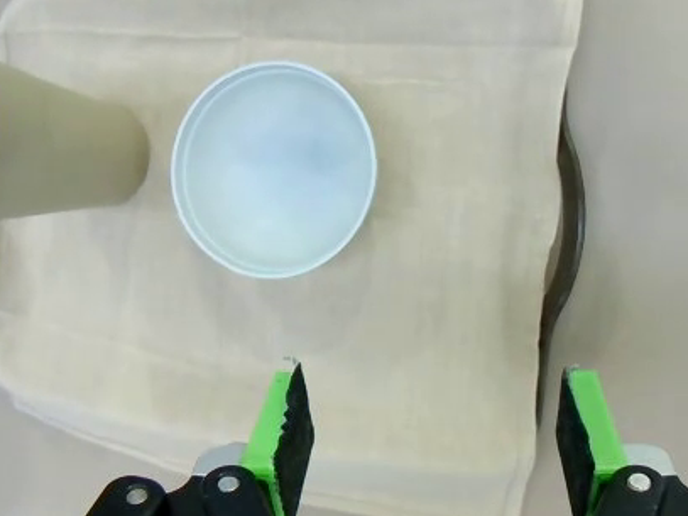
Looking through the camera, the beige mat near (435, 146) is about 14 inches away.
From the lens, the point at (509, 303) is about 14 inches away.
Seen from the camera, the point at (152, 351) lies at a depth of 17 inches.
Of the point at (245, 75) and the point at (117, 38), the camera is farther from the point at (117, 38).
The estimated depth of the point at (616, 364) from the camera is 13 inches.
The point at (267, 313) lies at roughly 16 inches from the camera.
Measured point to point, the beige mat near (435, 146) and the point at (616, 364) are 7 inches apart.
